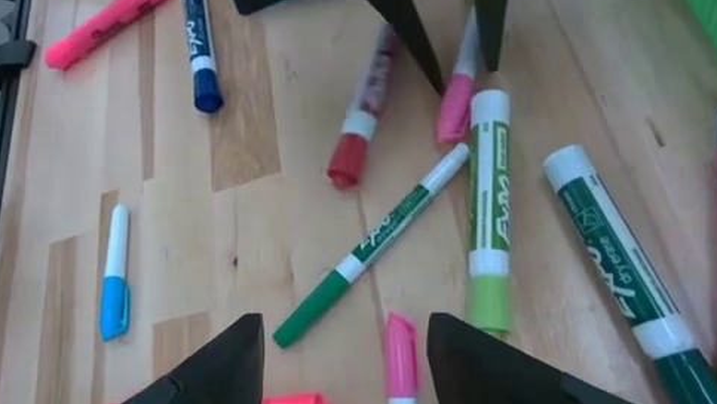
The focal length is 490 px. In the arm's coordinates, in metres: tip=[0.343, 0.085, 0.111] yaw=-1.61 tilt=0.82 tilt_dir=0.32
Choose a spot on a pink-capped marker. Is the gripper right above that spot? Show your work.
Pink-capped marker: pixel (403, 333)
Where the gripper would land: (417, 384)
Gap right in the image ≈ -0.005 m
Gap up in the image ≈ 0.023 m
Image right, in the arm's axes = (cos(yaw), sin(yaw)) = (cos(-1.61), sin(-1.61)) = (-0.039, -0.999)
Image up, in the arm's axes = (-sin(yaw), cos(yaw)) = (0.999, -0.039)
Move = gap right · image right + gap up · image up = -0.005 · (-0.039, -0.999) + 0.023 · (0.999, -0.039) = (0.023, 0.004) m
New position = tip + move = (0.343, 0.085) + (0.023, 0.004) = (0.366, 0.089) m
Distance to move = √(0.023² + 0.004²) = 0.023 m
Lined up (within 0.02 m)? 0.023 ≥ 0.02, so no
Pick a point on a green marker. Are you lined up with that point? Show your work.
Green marker: pixel (343, 275)
Where the gripper would land: (417, 384)
Gap right in the image ≈ -0.031 m
Gap up in the image ≈ 0.053 m
Image right, in the arm's axes = (cos(yaw), sin(yaw)) = (cos(-1.61), sin(-1.61)) = (-0.039, -0.999)
Image up, in the arm's axes = (-sin(yaw), cos(yaw)) = (0.999, -0.039)
Move = gap right · image right + gap up · image up = -0.031 · (-0.039, -0.999) + 0.053 · (0.999, -0.039) = (0.054, 0.029) m
New position = tip + move = (0.343, 0.085) + (0.054, 0.029) = (0.397, 0.114) m
Distance to move = √(0.054² + 0.029²) = 0.061 m
Lined up (within 0.02 m)? 0.061 ≥ 0.02, so no
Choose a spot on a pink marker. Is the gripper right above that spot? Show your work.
Pink marker: pixel (138, 0)
Where the gripper would land: (417, 384)
Gap right in the image ≈ -0.185 m
Gap up in the image ≈ 0.291 m
Image right, in the arm's axes = (cos(yaw), sin(yaw)) = (cos(-1.61), sin(-1.61)) = (-0.039, -0.999)
Image up, in the arm's axes = (-sin(yaw), cos(yaw)) = (0.999, -0.039)
Move = gap right · image right + gap up · image up = -0.185 · (-0.039, -0.999) + 0.291 · (0.999, -0.039) = (0.298, 0.173) m
New position = tip + move = (0.343, 0.085) + (0.298, 0.173) = (0.641, 0.258) m
Distance to move = √(0.298² + 0.173²) = 0.345 m
Lined up (within 0.02 m)? 0.345 ≥ 0.02, so no
